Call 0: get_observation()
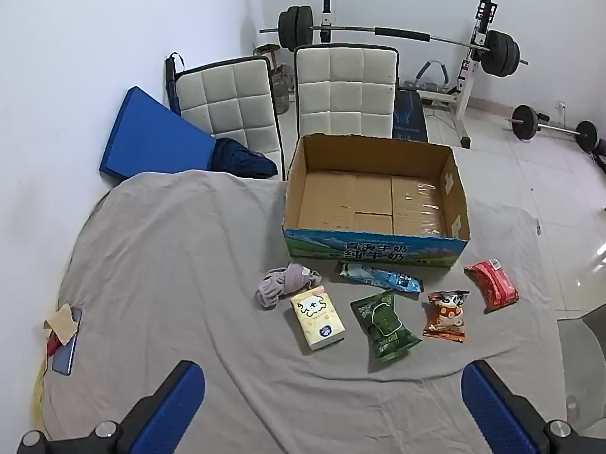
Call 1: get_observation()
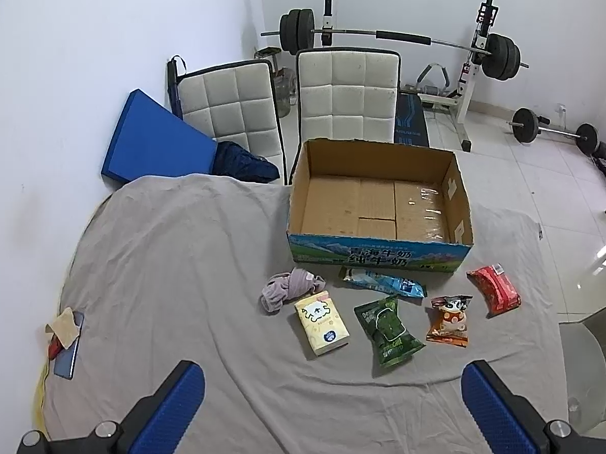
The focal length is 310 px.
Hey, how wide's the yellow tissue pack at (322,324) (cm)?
Approximately 6.4 cm.
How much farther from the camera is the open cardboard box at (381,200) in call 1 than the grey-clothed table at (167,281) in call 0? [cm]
11.3 cm.
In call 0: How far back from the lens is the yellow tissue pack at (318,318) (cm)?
Approximately 50.7 cm.
